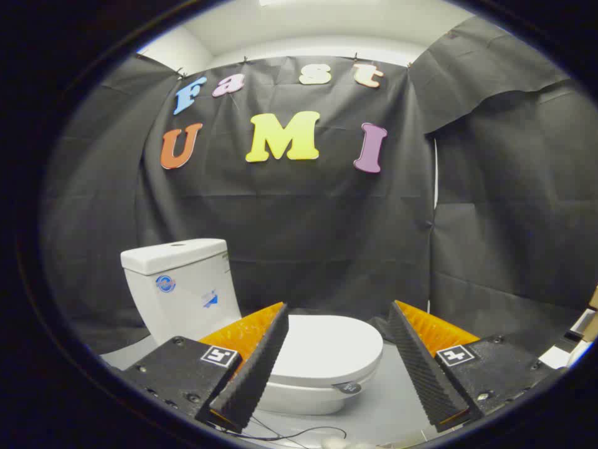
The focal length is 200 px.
Input: Is the spot at pixel column 439, row 270 nearer to the point the photo was taken from than the spot at pixel column 405, row 285? Answer in JSON.
Output: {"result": true}
Input: How far does the spot at pixel column 359, row 85 lie from the point of view of this shot? (Unit: cm) Answer in JSON.
Output: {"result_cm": 88.0}
Input: Is the spot at pixel column 297, row 229 further back in the scene than the spot at pixel column 203, row 300? Answer in JSON.
Output: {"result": true}
Input: What distance is the spot at pixel column 276, row 167 from the camera at? (Unit: cm) Answer in JSON.
Output: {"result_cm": 99.2}
Input: What's the camera depth reading for the spot at pixel column 417, row 193? (Unit: cm) Answer in JSON.
Output: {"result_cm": 89.7}
Input: Give an estimate of the distance between the spot at pixel column 203, row 300 and the spot at pixel column 297, row 229. (Unit: cm) Answer in JSON.
Output: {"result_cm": 69.2}
Input: How distant is the spot at pixel column 276, row 167 from the spot at pixel column 417, row 193? (Unit: cm) Answer in JSON.
Output: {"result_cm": 75.1}
